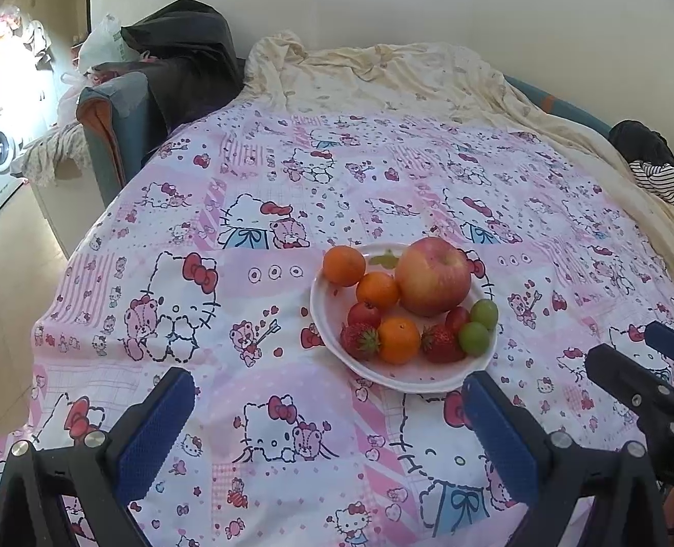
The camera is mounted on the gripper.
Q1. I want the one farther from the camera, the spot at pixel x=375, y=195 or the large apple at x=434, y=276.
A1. The spot at pixel x=375, y=195.

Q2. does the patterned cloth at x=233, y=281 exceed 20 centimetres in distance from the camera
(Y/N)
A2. Y.

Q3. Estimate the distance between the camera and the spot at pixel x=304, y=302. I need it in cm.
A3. 31.4 centimetres.

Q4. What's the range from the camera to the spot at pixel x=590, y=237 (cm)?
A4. 46.0 centimetres.

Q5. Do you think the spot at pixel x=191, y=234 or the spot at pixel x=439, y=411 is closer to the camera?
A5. The spot at pixel x=439, y=411.

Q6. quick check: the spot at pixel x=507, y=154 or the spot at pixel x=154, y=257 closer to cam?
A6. The spot at pixel x=154, y=257.

